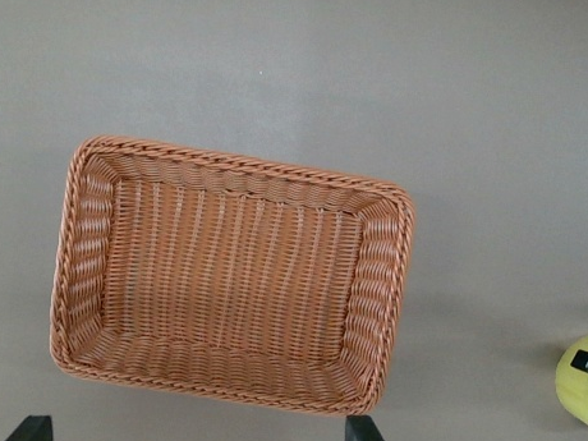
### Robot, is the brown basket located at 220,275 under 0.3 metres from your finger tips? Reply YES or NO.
NO

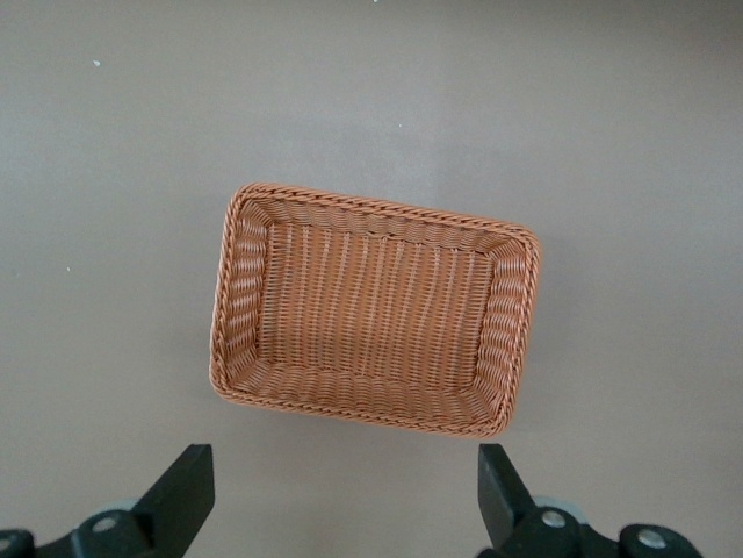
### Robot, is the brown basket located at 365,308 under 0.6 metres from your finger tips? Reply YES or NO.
YES

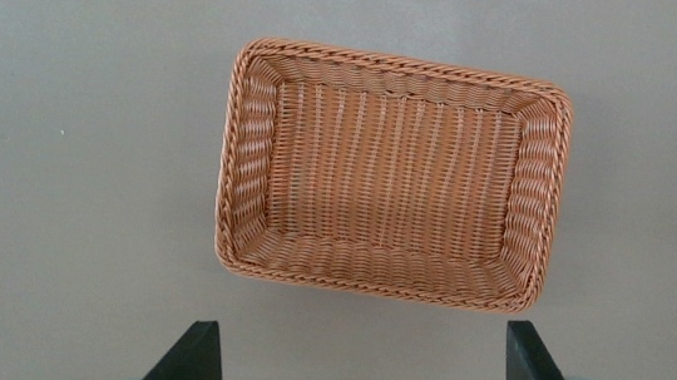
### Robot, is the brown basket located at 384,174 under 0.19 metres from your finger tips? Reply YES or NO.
NO

